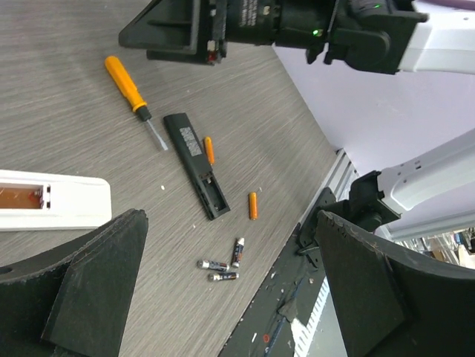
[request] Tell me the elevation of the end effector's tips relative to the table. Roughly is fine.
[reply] around 0.19 m
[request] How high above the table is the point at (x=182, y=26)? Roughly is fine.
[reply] around 0.13 m
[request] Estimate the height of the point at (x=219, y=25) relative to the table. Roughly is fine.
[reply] around 0.15 m
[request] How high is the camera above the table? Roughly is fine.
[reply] around 0.29 m
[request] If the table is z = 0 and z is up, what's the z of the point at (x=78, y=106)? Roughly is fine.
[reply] around 0.00 m
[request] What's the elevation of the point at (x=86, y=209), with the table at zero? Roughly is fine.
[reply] around 0.02 m
